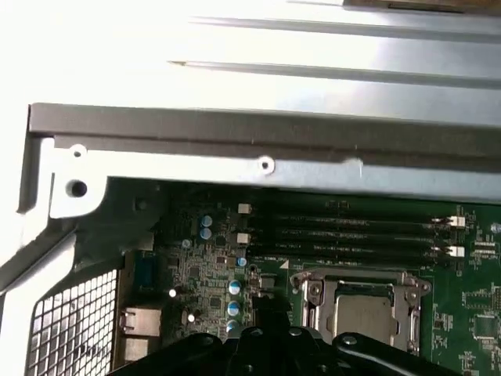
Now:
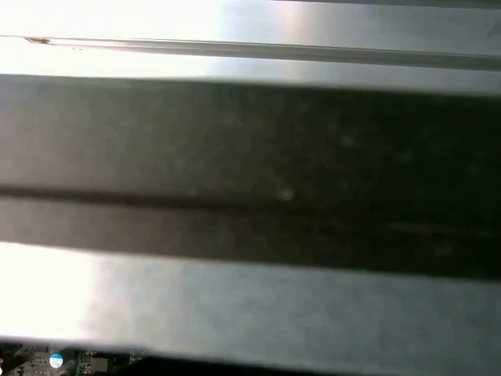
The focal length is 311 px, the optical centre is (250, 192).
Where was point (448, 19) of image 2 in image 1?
out of view
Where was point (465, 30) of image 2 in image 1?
out of view
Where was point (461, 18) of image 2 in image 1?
out of view
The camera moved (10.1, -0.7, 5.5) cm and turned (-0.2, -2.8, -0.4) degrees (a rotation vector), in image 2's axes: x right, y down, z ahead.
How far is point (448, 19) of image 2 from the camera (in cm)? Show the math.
Same point in image 1: out of view, so can't triangulate
Depth by eye ≈ 19.2 cm
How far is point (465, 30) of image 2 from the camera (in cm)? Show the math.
Same point in image 1: out of view, so can't triangulate
Depth by eye ≈ 19.1 cm
